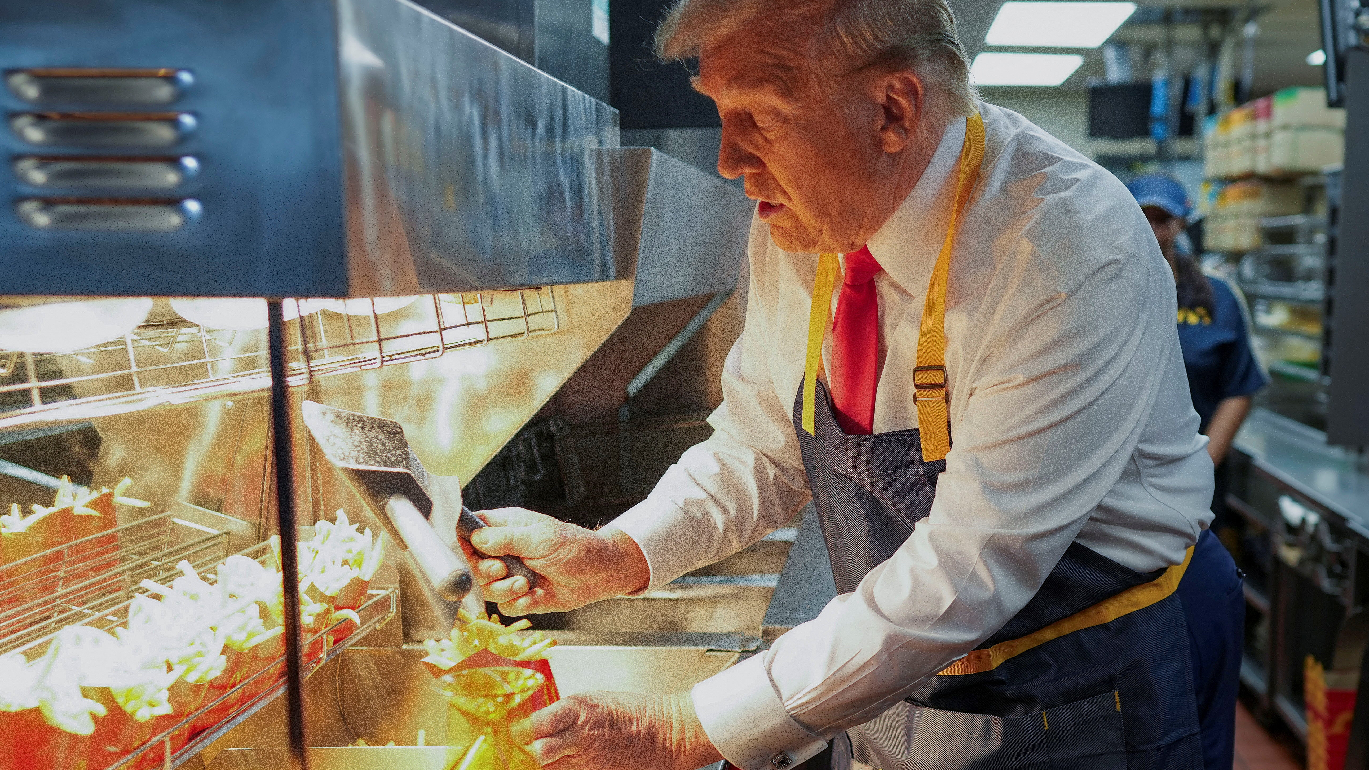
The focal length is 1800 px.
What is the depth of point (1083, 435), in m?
1.322
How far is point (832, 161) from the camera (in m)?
1.368
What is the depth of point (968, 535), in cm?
131.0
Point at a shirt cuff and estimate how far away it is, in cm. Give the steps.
Position in the image: (752, 721)
Endpoints: (711, 677), (793, 766)
Apparent span = sqrt((793 - 711)^2 + (766 - 677)^2) = 121 px
True span: about 8.9 cm
Distance from the camera = focal length * true span / apparent span = 1800 * 8.9 / 121 = 132.4 cm
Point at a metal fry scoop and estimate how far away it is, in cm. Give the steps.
Position in the image: (389, 487)
Endpoints: (311, 399), (468, 593)
Apparent span = sqrt((468 - 311)^2 + (593 - 399)^2) = 250 px
True span: about 16.5 cm
Distance from the camera = focal length * true span / apparent span = 1800 * 16.5 / 250 = 118.8 cm
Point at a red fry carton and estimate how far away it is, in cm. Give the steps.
Position in the image: (498, 660)
Endpoints: (425, 659), (559, 690)
Apparent span = sqrt((559 - 425)^2 + (690 - 659)^2) = 138 px
True span: about 10.3 cm
Distance from the camera = focal length * true span / apparent span = 1800 * 10.3 / 138 = 134.3 cm
